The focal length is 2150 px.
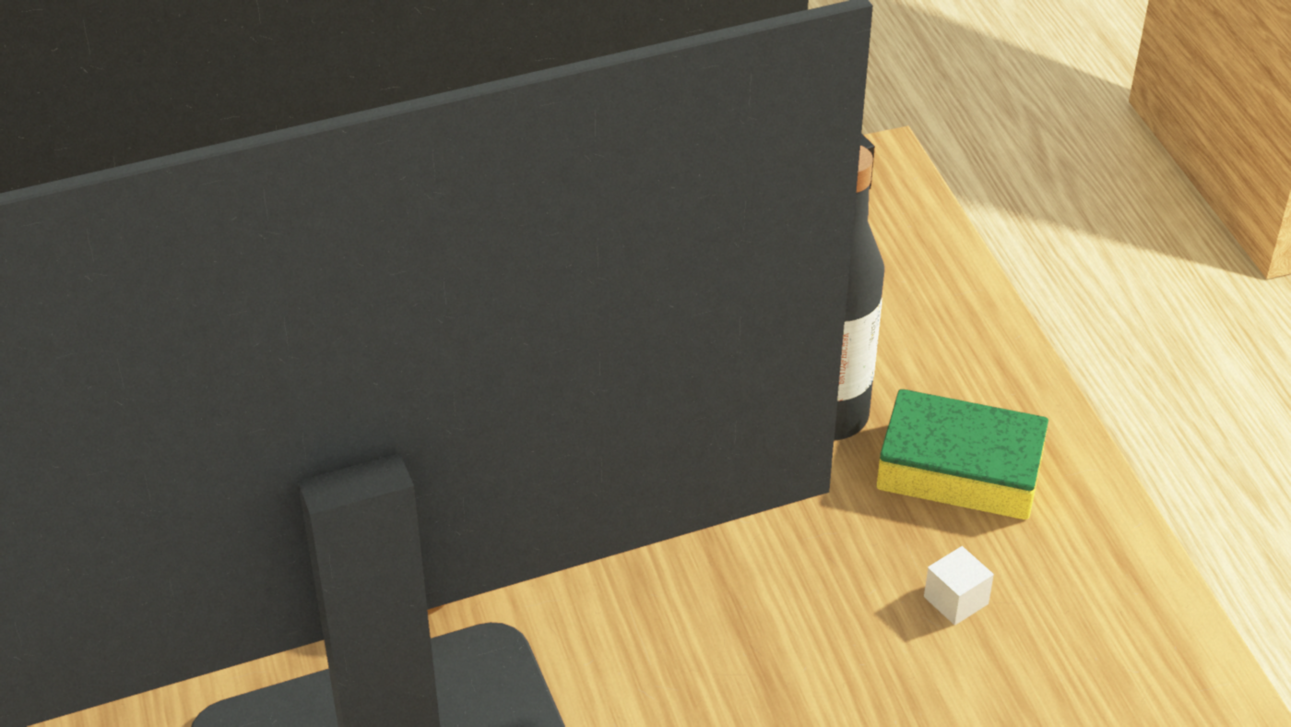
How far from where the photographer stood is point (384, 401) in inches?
43.28

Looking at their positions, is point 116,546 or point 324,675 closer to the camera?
point 116,546

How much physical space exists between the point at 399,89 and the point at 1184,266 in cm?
123.0

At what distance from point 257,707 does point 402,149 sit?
0.484 m

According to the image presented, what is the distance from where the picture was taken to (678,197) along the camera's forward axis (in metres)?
1.080

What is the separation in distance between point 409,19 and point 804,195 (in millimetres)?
834

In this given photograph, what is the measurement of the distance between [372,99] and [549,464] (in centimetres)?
81.1

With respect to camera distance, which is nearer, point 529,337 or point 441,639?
point 529,337

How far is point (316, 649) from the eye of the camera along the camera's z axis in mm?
1387

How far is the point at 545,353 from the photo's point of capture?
3.672ft

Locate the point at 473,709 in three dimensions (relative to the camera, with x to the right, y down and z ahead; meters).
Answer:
(-0.107, 0.215, 1.341)

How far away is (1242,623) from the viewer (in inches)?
91.53

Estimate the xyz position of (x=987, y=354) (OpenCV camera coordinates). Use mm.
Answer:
(251, -6, 1583)

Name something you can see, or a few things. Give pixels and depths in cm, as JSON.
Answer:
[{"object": "sponge", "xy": [962, 453], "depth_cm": 146.3}]

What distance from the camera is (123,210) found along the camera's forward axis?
0.960 meters

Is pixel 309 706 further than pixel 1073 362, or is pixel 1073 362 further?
pixel 1073 362

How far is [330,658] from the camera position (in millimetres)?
1193

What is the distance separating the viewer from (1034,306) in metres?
2.685
